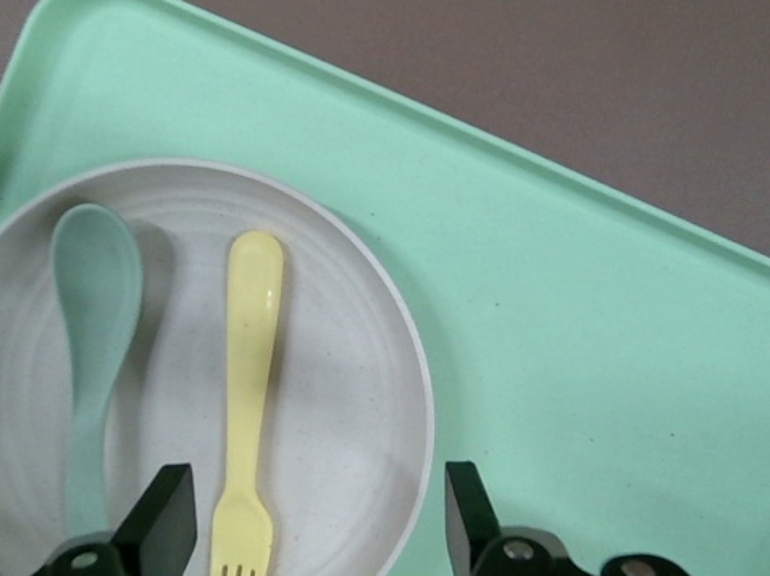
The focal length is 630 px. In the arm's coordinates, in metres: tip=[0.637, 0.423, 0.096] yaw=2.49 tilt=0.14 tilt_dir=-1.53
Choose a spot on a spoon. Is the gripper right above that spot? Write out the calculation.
Spoon: pixel (96, 257)
Spot straight below the gripper: (352, 409)
Offset right in the picture ≈ -0.097 m
Offset up in the picture ≈ 0.063 m
Picture right, in the arm's axes = (cos(yaw), sin(yaw)) = (cos(2.49), sin(2.49)) = (-0.795, 0.606)
Picture up, in the arm's axes = (-sin(yaw), cos(yaw)) = (-0.606, -0.795)
Move = offset right · picture right + offset up · picture up = -0.097 · (-0.795, 0.606) + 0.063 · (-0.606, -0.795) = (0.039, -0.109) m
New position = tip + move = (0.637, 0.423) + (0.039, -0.109) = (0.676, 0.314) m
Distance to move = √(0.039² + (-0.109)²) = 0.116 m
Lined up (within 0.02 m)? 0.116 ≥ 0.02, so no
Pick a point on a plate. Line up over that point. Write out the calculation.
Plate: pixel (347, 421)
Spot straight below the gripper: (352, 409)
Offset right in the picture ≈ -0.002 m
Offset up in the picture ≈ -0.005 m
Picture right, in the arm's axes = (cos(yaw), sin(yaw)) = (cos(2.49), sin(2.49)) = (-0.795, 0.606)
Picture up, in the arm's axes = (-sin(yaw), cos(yaw)) = (-0.606, -0.795)
Move = offset right · picture right + offset up · picture up = -0.002 · (-0.795, 0.606) + (-0.005) · (-0.606, -0.795) = (0.005, 0.003) m
New position = tip + move = (0.637, 0.423) + (0.005, 0.003) = (0.642, 0.426) m
Distance to move = √(0.005² + 0.003²) = 0.006 m
Lined up to begin with (within 0.02 m)? 0.006 < 0.02, so yes
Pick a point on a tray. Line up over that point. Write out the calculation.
Tray: pixel (652, 389)
Spot straight below the gripper: (352, 409)
Offset right in the picture ≈ 0.119 m
Offset up in the picture ≈ 0.007 m
Picture right, in the arm's axes = (cos(yaw), sin(yaw)) = (cos(2.49), sin(2.49)) = (-0.795, 0.606)
Picture up, in the arm's axes = (-sin(yaw), cos(yaw)) = (-0.606, -0.795)
Move = offset right · picture right + offset up · picture up = 0.119 · (-0.795, 0.606) + 0.007 · (-0.606, -0.795) = (-0.099, 0.067) m
New position = tip + move = (0.637, 0.423) + (-0.099, 0.067) = (0.538, 0.490) m
Distance to move = √((-0.099)² + 0.067²) = 0.120 m
Lined up to begin with (within 0.02 m)? 0.120 ≥ 0.02, so no
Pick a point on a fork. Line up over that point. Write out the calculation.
Fork: pixel (244, 528)
Spot straight below the gripper: (352, 409)
Offset right in the picture ≈ -0.045 m
Offset up in the picture ≈ -0.048 m
Picture right, in the arm's axes = (cos(yaw), sin(yaw)) = (cos(2.49), sin(2.49)) = (-0.795, 0.606)
Picture up, in the arm's axes = (-sin(yaw), cos(yaw)) = (-0.606, -0.795)
Move = offset right · picture right + offset up · picture up = -0.045 · (-0.795, 0.606) + (-0.048) · (-0.606, -0.795) = (0.065, 0.011) m
New position = tip + move = (0.637, 0.423) + (0.065, 0.011) = (0.702, 0.434) m
Distance to move = √(0.065² + 0.011²) = 0.066 m
Lined up to begin with (within 0.02 m)? 0.066 ≥ 0.02, so no
